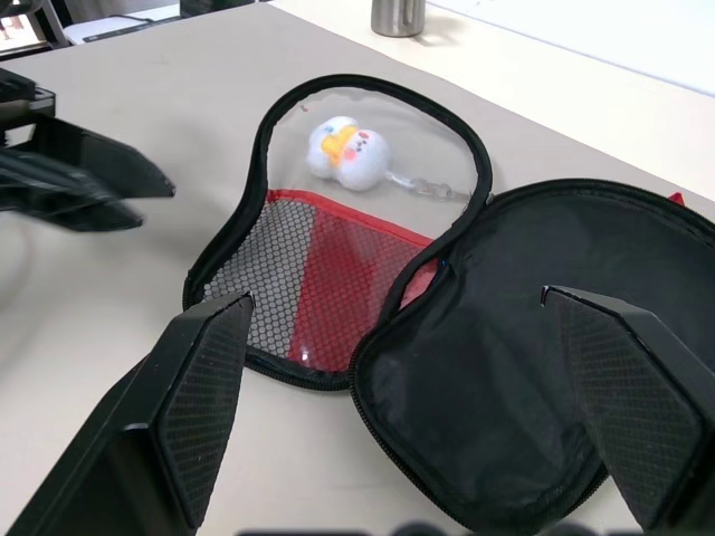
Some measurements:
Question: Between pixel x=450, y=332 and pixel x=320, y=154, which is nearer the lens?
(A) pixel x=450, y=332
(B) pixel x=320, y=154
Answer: A

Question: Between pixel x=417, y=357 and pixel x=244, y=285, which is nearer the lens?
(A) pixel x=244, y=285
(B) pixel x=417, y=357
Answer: B

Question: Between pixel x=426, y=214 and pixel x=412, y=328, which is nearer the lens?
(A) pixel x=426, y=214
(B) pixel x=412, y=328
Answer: B

